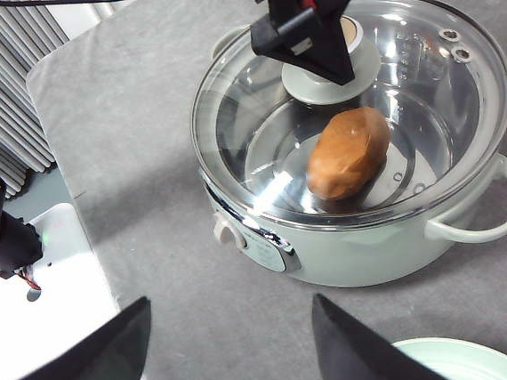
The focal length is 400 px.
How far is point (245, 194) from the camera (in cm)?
31.0
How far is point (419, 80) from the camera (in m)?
0.36
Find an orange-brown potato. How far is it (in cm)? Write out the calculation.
Position in the image: (348, 156)
Endpoints: (320, 196), (377, 111)
Apparent size = √((377 - 320)² + (196 - 111)²) = 102 px
Real size ≈ 8.9 cm
Distance = focal length × real size / apparent size = 400 × 8.9 / 102 = 34.9 cm
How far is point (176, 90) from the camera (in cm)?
57.5
